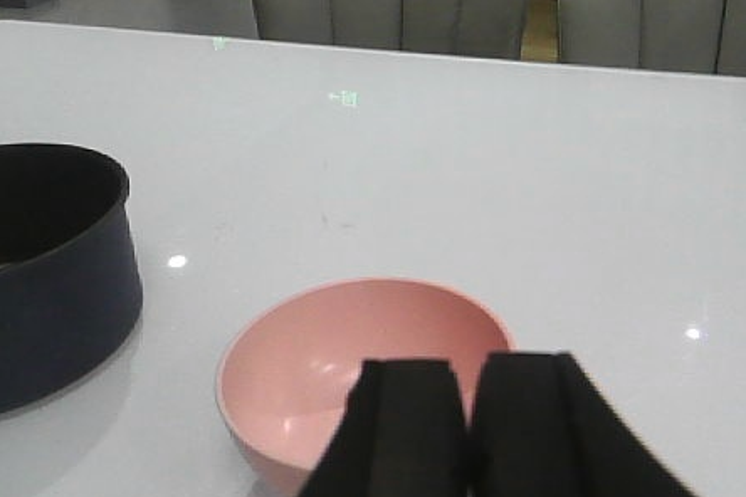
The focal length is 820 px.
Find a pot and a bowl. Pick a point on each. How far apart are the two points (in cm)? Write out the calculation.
Pot: at (9, 271), depth ≈ 39.7 cm
Bowl: at (320, 355), depth ≈ 41.6 cm
Difference in the image plane ≈ 15.1 cm
Depth difference = 41.6 − 39.7 = 1.9 cm
Straight-line distance = √(difference in the image plane² + depth difference²) = √(15.1² + 1.9²) = 15.2 cm
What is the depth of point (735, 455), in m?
0.40
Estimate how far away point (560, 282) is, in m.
0.53
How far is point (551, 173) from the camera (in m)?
0.66
